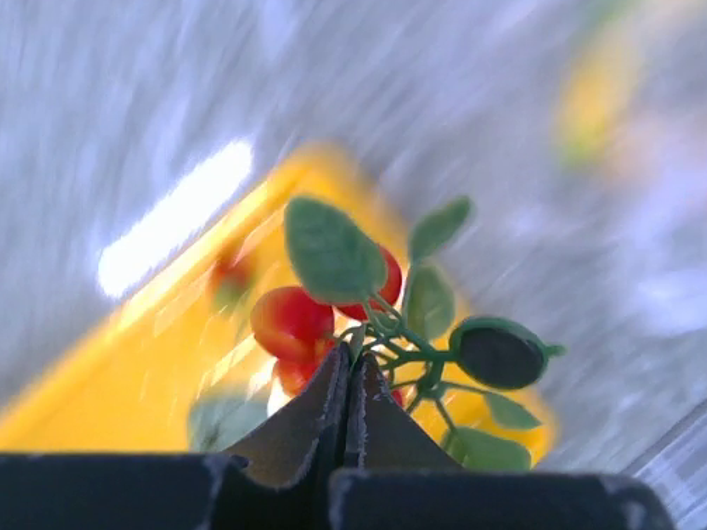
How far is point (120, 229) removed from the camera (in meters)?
0.362

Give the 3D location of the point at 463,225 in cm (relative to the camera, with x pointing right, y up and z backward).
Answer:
(7.8, 2.8, -38.8)

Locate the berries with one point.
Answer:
(291, 322)

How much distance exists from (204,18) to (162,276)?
164 millimetres

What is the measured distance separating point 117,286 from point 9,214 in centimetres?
7.7

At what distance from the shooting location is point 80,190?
1.166 feet

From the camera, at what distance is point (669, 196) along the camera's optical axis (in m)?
0.403

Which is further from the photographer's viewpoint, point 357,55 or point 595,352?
point 595,352

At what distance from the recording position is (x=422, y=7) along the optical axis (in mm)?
364

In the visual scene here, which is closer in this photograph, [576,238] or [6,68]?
[6,68]

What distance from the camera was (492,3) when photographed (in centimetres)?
36.9

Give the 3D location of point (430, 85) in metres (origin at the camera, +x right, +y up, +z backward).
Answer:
(0.052, 0.120, -0.372)

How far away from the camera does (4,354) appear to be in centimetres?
36.4

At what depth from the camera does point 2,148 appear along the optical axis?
1.139 ft

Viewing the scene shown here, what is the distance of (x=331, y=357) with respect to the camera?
13.7 cm

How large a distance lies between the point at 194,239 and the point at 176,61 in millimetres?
111

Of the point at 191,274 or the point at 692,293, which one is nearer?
the point at 191,274

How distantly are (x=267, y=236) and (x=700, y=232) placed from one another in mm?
326

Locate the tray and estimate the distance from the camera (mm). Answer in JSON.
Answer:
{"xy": [99, 394], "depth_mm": 373}
